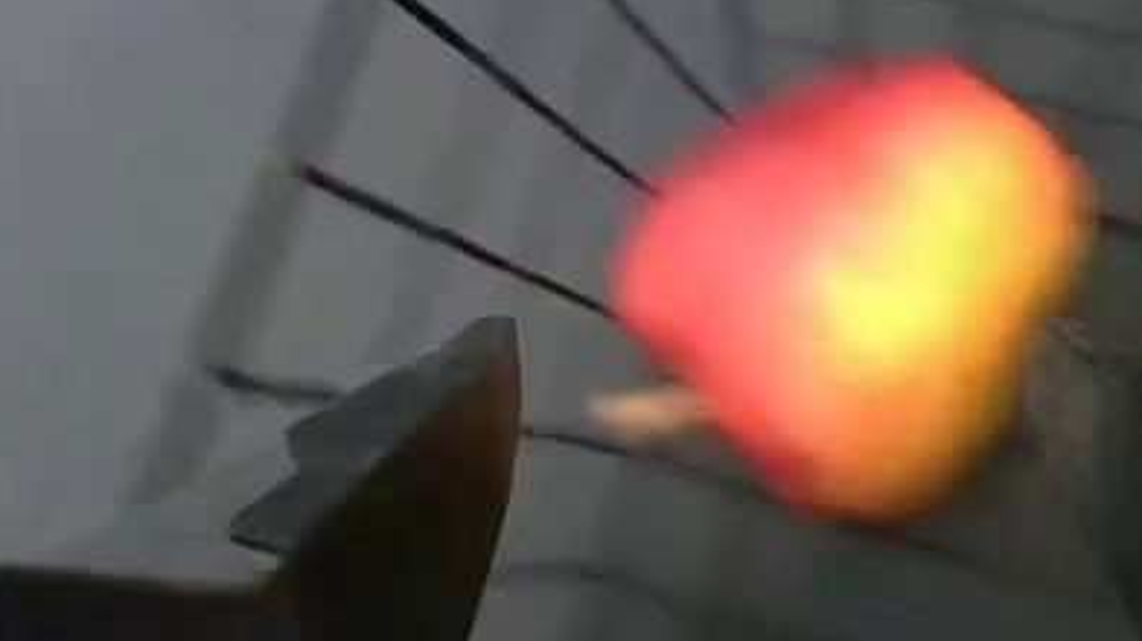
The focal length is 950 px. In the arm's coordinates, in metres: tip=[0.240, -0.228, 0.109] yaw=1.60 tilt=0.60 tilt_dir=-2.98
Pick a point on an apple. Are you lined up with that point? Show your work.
Apple: pixel (857, 243)
Where the gripper would land, going straight down: (770, 382)
Error right in the picture ~ 0.015 m
Error up in the picture ~ 0.023 m
Picture right, in the arm's axes = (cos(yaw), sin(yaw)) = (cos(1.60), sin(1.60)) = (-0.029, 1.000)
Picture up, in the arm's axes = (-sin(yaw), cos(yaw)) = (-1.000, -0.029)
Move = error right * picture right + error up * picture up = 0.015 * (-0.029, 1.000) + 0.023 * (-1.000, -0.029) = (-0.023, 0.014) m
Target = tip + move = (0.240, -0.228) + (-0.023, 0.014) = (0.217, -0.214) m
Distance to move = sqrt((-0.023)**2 + 0.014**2) = 0.027 m
Lined up (within 0.02 m)? 0.027 >= 0.02, so no
